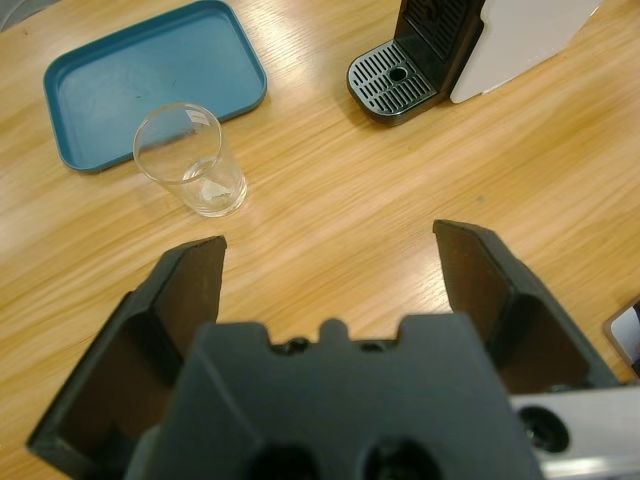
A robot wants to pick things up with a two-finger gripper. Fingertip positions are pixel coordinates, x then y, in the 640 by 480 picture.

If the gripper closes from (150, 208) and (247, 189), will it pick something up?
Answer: No

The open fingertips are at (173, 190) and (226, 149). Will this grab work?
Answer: No

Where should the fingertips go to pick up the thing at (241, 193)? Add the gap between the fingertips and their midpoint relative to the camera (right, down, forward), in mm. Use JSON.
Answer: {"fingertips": [[144, 184], [227, 125]], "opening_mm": 90, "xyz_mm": [-125, -94, 265]}

